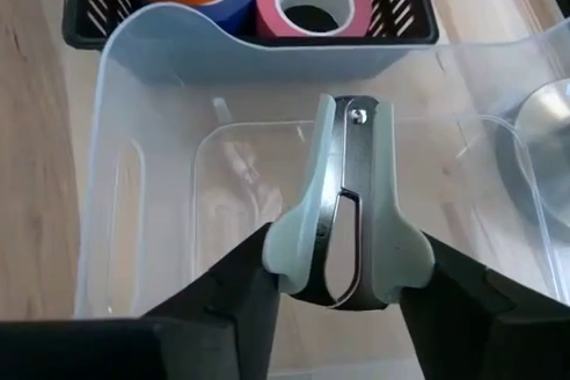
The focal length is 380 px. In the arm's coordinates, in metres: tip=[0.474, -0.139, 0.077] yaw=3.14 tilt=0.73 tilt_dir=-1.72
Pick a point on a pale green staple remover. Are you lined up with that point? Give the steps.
Pale green staple remover: at (346, 213)
Going straight down, the gripper lands at: (342, 234)
Error right in the image ≈ -0.002 m
Error up in the image ≈ 0.002 m
Image right, in the arm's axes = (cos(yaw), sin(yaw)) = (cos(3.14), sin(3.14)) = (-1.000, 0.002)
Image up, in the arm's axes = (-sin(yaw), cos(yaw)) = (-0.002, -1.000)
Move = error right · image right + error up · image up = -0.002 · (-1.000, 0.002) + 0.002 · (-0.002, -1.000) = (0.002, -0.002) m
Goal = tip + move = (0.474, -0.139) + (0.002, -0.002) = (0.476, -0.141) m
Length of the move = √(0.002² + (-0.002)²) = 0.003 m
Lined up (within 0.02 m)? 0.003 < 0.02, so yes
